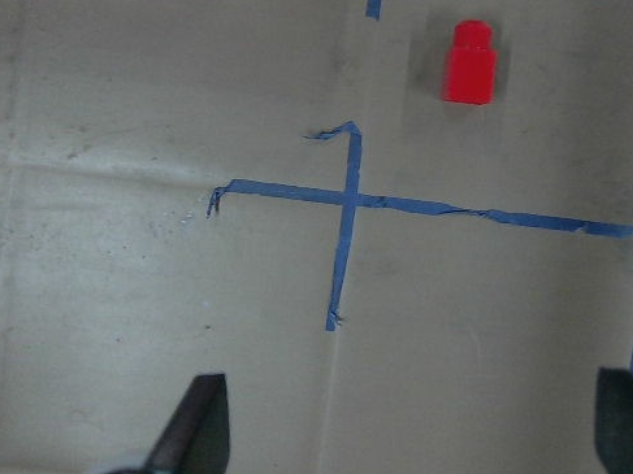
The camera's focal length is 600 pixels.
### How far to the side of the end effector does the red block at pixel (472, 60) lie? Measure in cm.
I'd say 6.2 centimetres right.

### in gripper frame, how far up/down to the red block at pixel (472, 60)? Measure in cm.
You'd move 10.3 centimetres up.

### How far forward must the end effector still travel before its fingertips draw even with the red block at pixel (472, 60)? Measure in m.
Still 0.271 metres.

